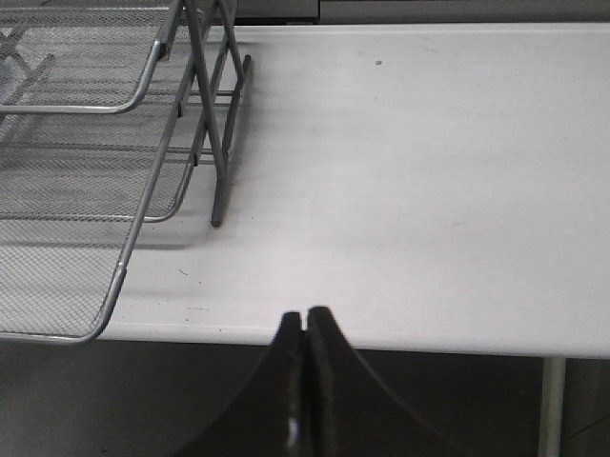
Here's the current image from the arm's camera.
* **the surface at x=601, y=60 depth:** 0.612 m
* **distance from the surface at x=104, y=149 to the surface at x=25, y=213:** 0.119 m
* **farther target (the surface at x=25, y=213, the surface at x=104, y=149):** the surface at x=104, y=149
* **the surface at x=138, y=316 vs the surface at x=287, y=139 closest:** the surface at x=138, y=316
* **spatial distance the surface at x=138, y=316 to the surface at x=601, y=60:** 0.639 m
